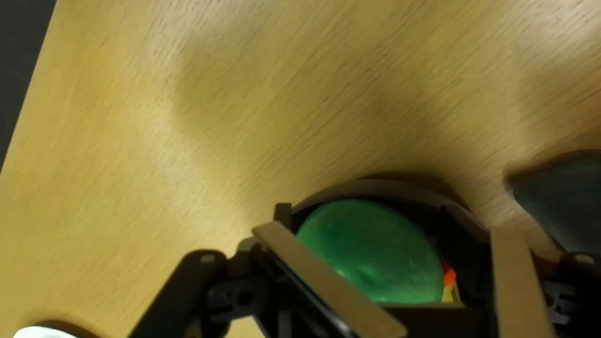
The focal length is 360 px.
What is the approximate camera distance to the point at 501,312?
0.084 m

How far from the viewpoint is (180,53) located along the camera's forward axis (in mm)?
258

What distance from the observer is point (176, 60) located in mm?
261

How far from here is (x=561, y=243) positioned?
0.682 feet

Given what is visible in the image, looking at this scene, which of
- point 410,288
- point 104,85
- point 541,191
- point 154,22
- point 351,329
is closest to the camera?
point 351,329

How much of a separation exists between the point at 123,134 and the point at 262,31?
0.157 m

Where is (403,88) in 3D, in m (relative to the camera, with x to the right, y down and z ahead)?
(0.063, -0.049, 0.221)

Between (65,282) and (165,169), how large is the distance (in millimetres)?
243

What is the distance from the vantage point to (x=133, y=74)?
10.96 inches

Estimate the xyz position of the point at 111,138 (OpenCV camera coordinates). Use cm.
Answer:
(-16.2, -2.6, 31.2)

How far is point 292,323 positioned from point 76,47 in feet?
0.944

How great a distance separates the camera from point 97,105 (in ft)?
0.992

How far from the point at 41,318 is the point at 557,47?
0.622 meters

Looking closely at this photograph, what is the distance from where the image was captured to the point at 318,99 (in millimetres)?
241

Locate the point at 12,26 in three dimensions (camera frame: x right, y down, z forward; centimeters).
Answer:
(-23.4, -11.6, 29.6)

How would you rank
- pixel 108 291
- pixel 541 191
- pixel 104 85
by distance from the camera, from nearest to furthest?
pixel 541 191, pixel 104 85, pixel 108 291

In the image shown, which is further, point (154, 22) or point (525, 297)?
point (154, 22)

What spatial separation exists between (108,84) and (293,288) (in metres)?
0.266

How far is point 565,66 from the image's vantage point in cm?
19.2

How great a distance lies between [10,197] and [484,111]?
462 mm

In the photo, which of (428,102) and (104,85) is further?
(104,85)

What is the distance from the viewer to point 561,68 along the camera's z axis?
0.633ft

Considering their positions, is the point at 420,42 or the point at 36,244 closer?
the point at 420,42
